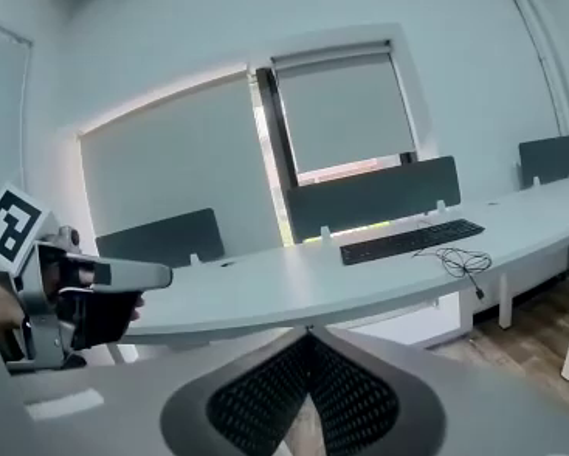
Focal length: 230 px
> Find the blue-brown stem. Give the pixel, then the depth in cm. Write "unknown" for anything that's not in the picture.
unknown
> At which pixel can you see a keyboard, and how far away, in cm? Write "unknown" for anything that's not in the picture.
(411, 238), 64 cm
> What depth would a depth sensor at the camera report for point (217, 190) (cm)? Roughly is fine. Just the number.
121
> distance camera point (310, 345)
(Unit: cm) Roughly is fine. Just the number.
10
